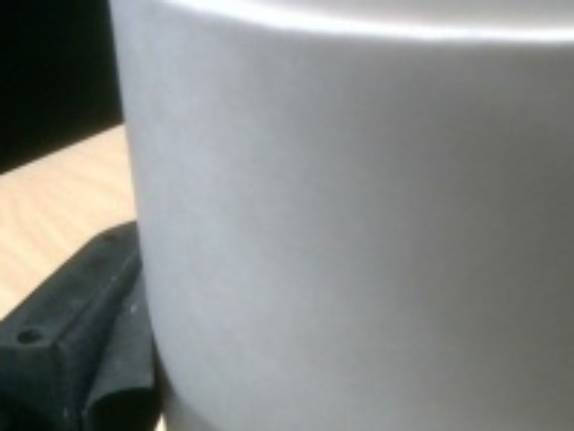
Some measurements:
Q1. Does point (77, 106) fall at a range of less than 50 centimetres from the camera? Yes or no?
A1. No

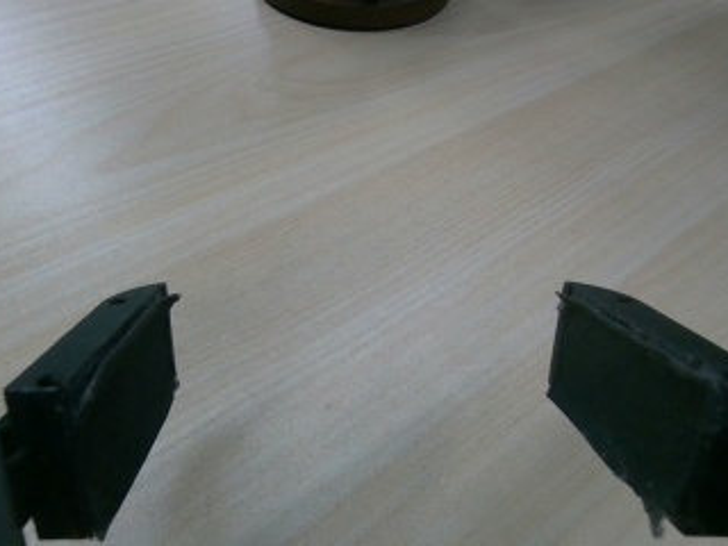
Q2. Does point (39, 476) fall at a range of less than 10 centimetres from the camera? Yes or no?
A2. Yes

